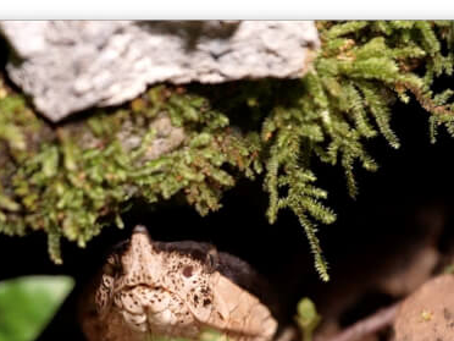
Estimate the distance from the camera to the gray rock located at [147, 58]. 0.191 m
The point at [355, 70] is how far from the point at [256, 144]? 0.019 m
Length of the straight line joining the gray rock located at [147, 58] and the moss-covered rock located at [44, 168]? 0.022 m
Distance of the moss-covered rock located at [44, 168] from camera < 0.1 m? no
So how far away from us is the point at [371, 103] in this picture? 0.206 m
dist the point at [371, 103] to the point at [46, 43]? 0.054 m
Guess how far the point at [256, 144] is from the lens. 0.205 m
